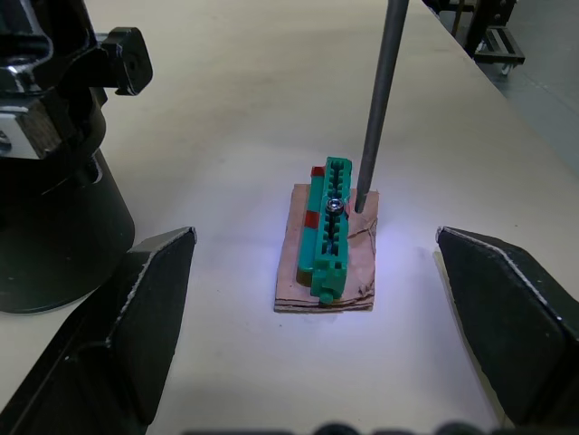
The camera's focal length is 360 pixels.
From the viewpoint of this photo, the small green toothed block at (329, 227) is 10.1 cm away.
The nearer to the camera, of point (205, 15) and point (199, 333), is point (199, 333).
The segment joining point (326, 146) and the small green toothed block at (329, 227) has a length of 5.3 cm.
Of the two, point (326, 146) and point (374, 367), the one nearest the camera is point (374, 367).
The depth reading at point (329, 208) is 9.9 cm.
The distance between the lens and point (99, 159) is 8.9 cm.
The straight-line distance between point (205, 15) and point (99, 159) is 21.4 cm.
